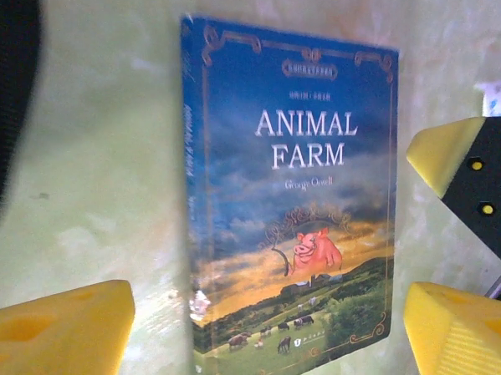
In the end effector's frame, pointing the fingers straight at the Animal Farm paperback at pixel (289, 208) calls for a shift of 0.01 metres to the right and 0.04 metres down.
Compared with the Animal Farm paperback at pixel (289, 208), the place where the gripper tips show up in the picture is lower.
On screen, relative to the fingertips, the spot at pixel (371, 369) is lower.
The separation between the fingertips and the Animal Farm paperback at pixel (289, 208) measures 0.10 metres.
